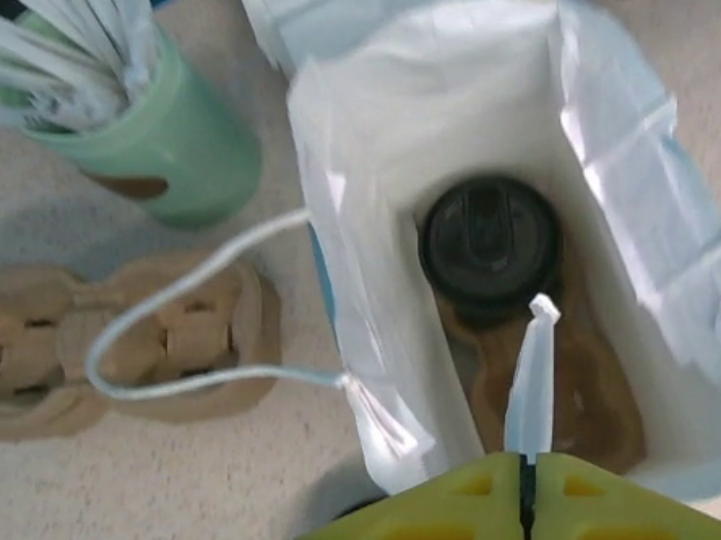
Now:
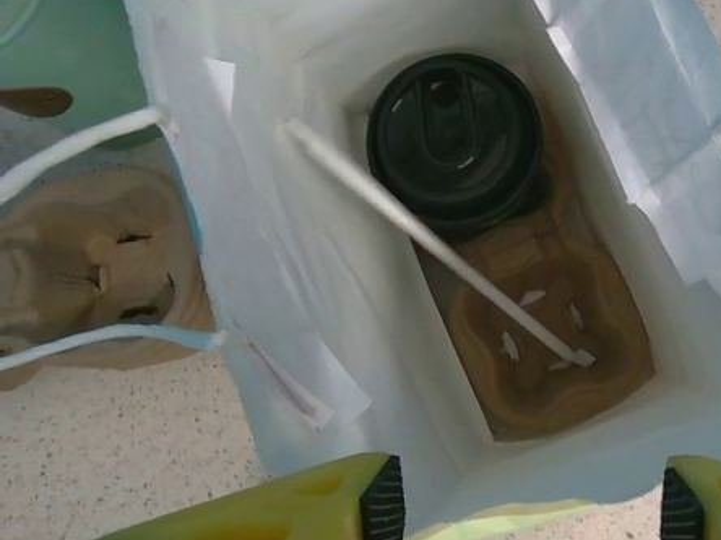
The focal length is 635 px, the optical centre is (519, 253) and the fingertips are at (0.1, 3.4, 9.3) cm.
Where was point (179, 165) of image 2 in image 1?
[321, 251]
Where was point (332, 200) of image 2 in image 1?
[391, 285]
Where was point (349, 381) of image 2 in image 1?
[417, 424]
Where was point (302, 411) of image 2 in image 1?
[395, 440]
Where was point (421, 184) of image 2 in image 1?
[462, 278]
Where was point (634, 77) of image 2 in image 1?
[646, 209]
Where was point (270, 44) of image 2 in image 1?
[359, 159]
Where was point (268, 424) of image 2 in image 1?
[370, 444]
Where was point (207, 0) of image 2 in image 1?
[330, 129]
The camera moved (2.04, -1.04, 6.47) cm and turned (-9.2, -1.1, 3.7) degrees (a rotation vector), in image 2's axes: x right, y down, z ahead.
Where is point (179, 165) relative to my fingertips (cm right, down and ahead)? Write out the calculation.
Match in image 1: (321, 251)
Lens distortion: small
Corrected for the turn = (321, 251) rotated by (9.2, 1.1, -3.7) degrees = (329, 161)
Parallax in x = 329 - 179 = 150 px
Pixels from centre = 329 - 519 = -190 px
Depth = (focal length · move right - pixels from centre · move ahead) / parallax = (635 · 2.04 - (-190) · 6.47) / 150 = (1295.4 - (-1229.3)) / 150 = 2524.7 / 150 = 16.8 cm
Right of the camera ≈ -9.1 cm
Down from the camera ≈ -2.4 cm
From the fingertips = (right, down, depth) - fingertips = (-9.1, -2.4, 16.8) - (0.1, 3.4, 9.3) = (-9.2, -5.8, 7.5) cm
Between the fingers? no
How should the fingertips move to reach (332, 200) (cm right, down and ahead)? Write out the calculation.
Match in image 1: (391, 285)
Lens distortion: small
Corrected for the turn = (391, 285) rotated by (9.2, 1.1, -3.7) degrees = (402, 191)
Parallax in x = 402 - 332 = 70 px
Pixels from centre = 402 - 519 = -117 px
Depth = (focal length · move right - pixels from centre · move ahead) / parallax = (635 · 2.04 - (-117) · 6.47) / 70 = (1295.4 - (-756.99)) / 70 = 2052.39 / 70 = 29.3 cm
Right of the camera = (x - centre x) · depth / focal length = (332 - 519) · 29.3 / 635 = -8.6 cm
Down from the camera = (y - centre y) · depth / focal length = (200 - 253) · 29.3 / 635 = -2.4 cm
From the fingertips = (right, down, depth) - fingertips = (-8.6, -2.4, 29.3) - (0.1, 3.4, 9.3) = (-8.7, -5.8, 20.0) cm
Between the fingers? no
